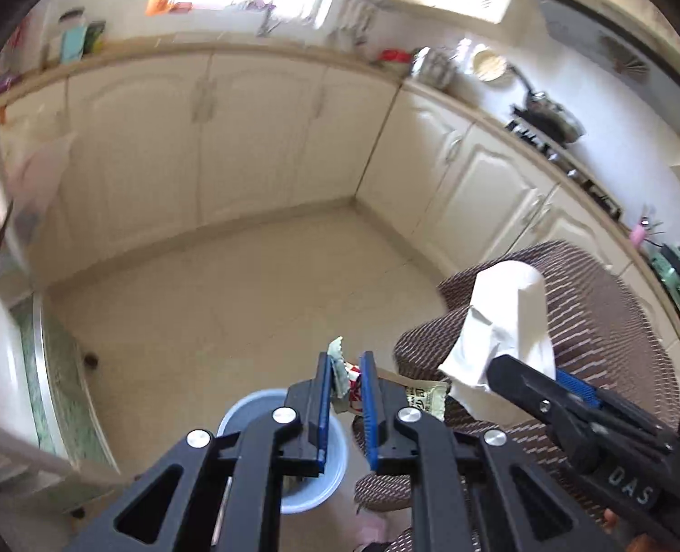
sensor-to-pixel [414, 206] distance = 125.7 cm
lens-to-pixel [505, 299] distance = 13.4 cm
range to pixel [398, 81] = 104.0 cm
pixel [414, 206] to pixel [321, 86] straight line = 68.8 cm
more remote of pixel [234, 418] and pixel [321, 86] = Pixel [321, 86]
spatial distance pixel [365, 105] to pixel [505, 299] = 118.7 cm
